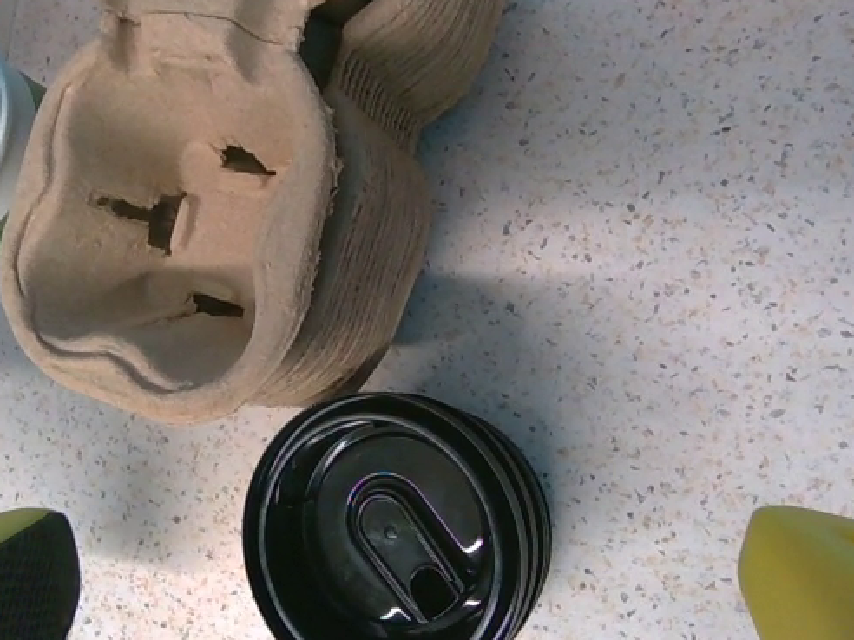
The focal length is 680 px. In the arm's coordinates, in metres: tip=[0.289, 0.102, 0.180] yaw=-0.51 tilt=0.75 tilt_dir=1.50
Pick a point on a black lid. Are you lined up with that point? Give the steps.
Black lid: at (400, 535)
Going straight down, the gripper lands at: (575, 471)
Error right in the picture: about -0.048 m
Error up in the picture: about -0.017 m
Picture right, in the arm's axes = (cos(yaw), sin(yaw)) = (cos(-0.51), sin(-0.51)) = (0.873, -0.488)
Picture up, in the arm's axes = (-sin(yaw), cos(yaw)) = (0.488, 0.873)
Move = error right * picture right + error up * picture up = -0.048 * (0.873, -0.488) + (-0.017) * (0.488, 0.873) = (-0.050, 0.009) m
New position = tip + move = (0.289, 0.102) + (-0.050, 0.009) = (0.239, 0.111) m
Length of the move = sqrt((-0.050)^2 + 0.009^2) = 0.051 m
Lined up (within 0.02 m)? 0.051 >= 0.02, so no
